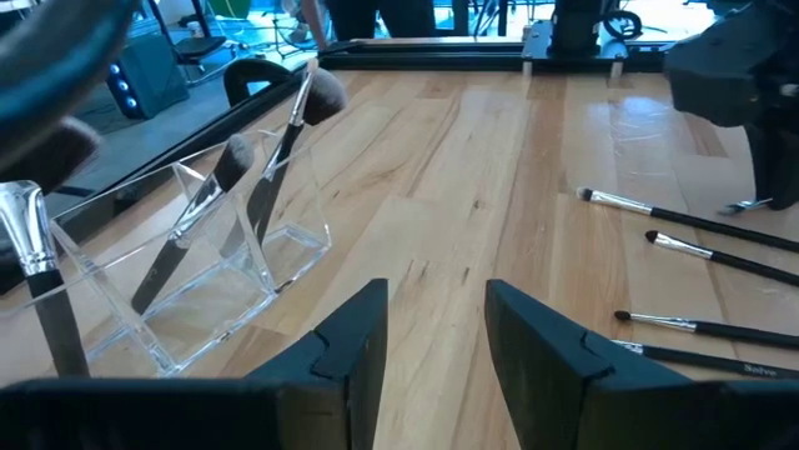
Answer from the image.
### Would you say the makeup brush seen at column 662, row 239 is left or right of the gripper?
right

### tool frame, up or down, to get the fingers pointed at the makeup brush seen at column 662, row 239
down

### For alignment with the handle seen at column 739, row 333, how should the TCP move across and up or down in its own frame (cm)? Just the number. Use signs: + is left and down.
-15.8, 6.2

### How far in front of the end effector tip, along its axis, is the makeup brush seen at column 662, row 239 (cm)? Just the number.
14.7

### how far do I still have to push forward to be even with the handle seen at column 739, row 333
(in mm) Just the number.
74

